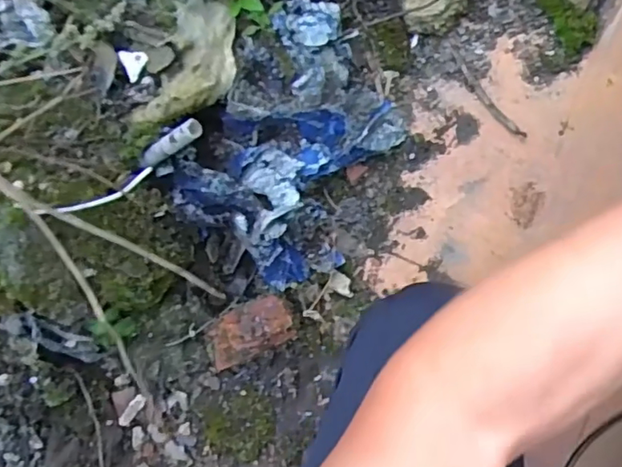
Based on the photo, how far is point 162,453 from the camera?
0.708 m

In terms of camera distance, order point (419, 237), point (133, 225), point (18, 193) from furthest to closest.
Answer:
point (419, 237), point (133, 225), point (18, 193)

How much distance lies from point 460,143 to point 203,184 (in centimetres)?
30.4

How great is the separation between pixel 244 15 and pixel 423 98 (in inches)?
9.06

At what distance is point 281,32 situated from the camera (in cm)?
67.5

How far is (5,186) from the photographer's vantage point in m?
0.509

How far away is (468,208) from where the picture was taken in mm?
664

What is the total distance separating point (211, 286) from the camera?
2.170 ft

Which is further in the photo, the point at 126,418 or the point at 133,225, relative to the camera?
the point at 126,418

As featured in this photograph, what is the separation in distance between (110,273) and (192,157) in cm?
15.4

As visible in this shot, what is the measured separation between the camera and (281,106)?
2.102 ft

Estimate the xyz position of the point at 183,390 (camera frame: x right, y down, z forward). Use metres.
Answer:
(-0.148, 0.188, 0.693)

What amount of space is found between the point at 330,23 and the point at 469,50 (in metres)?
0.171

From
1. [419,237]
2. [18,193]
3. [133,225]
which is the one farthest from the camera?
[419,237]

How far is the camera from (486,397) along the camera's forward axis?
0.789ft

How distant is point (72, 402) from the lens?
0.676m

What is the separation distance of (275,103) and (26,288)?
1.052 ft

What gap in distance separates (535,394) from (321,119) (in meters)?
0.443

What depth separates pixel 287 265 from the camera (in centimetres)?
67.0

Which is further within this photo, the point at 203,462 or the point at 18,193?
the point at 203,462

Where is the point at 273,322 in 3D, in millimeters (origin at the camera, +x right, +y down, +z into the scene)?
(-40, 102, 656)

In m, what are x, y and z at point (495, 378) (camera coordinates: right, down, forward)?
(0.083, 0.065, 0.242)
